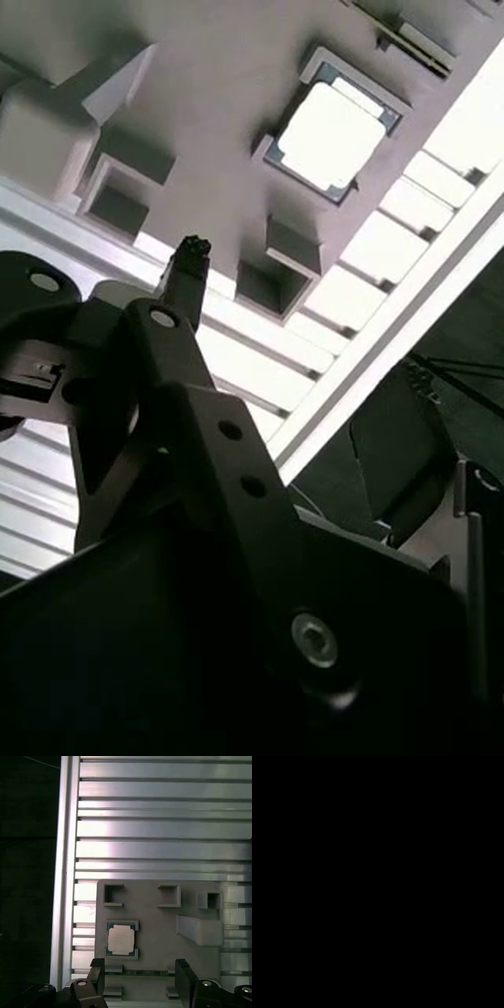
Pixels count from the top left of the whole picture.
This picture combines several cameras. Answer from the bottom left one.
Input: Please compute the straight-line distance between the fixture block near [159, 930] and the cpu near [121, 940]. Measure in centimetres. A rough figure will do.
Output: 7 cm
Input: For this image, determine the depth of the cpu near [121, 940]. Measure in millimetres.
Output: 348 mm
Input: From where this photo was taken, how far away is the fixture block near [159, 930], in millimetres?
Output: 363 mm
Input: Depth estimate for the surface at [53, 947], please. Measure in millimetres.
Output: 370 mm
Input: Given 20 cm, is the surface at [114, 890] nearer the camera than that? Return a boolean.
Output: false
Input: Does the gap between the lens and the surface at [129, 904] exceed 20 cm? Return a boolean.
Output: true
